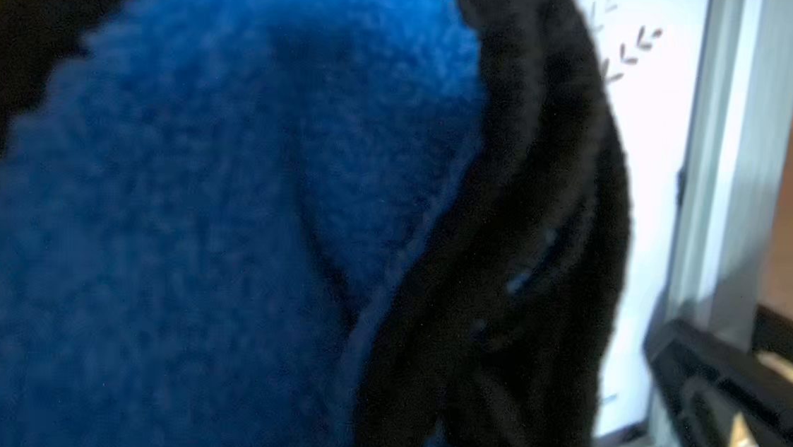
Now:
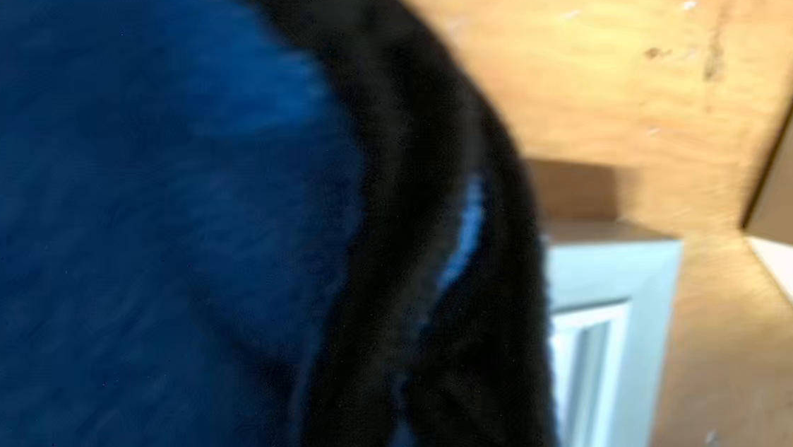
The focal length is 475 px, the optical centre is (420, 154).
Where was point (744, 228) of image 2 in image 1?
out of view
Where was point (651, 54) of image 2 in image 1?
out of view
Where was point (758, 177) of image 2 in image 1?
out of view
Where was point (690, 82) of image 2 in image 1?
out of view
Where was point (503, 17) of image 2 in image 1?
out of view
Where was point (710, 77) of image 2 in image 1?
out of view
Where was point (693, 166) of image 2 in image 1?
out of view
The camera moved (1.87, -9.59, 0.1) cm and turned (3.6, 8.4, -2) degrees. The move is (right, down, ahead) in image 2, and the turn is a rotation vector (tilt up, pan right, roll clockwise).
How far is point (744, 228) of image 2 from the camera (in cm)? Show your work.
In image 1: out of view, so can't triangulate
Depth by eye ≈ 19.9 cm
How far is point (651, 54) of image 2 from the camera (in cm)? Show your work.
In image 1: out of view, so can't triangulate
Depth by eye ≈ 14.5 cm
